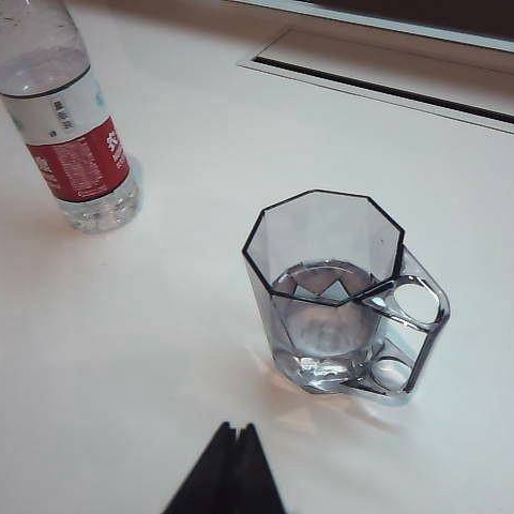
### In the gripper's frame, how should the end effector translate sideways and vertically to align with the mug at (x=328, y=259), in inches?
The in-plane displacement from the gripper axis to the mug at (x=328, y=259) amounts to 1.2in to the right and 2.9in down.

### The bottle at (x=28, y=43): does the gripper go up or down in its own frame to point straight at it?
In the gripper's own frame, pointing straight at the bottle at (x=28, y=43) requires the gripper to move up.

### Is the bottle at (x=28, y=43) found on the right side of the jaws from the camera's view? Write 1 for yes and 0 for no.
0

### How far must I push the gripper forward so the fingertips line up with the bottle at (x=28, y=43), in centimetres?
Only counting the approach direction, the bottle at (x=28, y=43) is forward of the fingertip plane by 25.9cm.

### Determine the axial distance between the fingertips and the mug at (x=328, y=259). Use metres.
Only counting the approach direction, the mug at (x=328, y=259) is forward of the fingertip plane by 0.187m.

